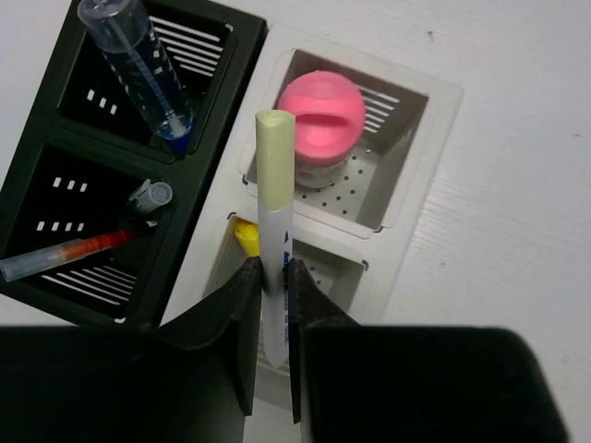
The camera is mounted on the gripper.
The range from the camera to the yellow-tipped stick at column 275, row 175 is 12.2 cm.
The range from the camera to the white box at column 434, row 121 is 18.5 cm.
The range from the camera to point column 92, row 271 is 25.1 cm.
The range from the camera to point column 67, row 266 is 23.9 cm.
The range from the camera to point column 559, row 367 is 30.1 cm.
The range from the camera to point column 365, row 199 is 28.4 cm.
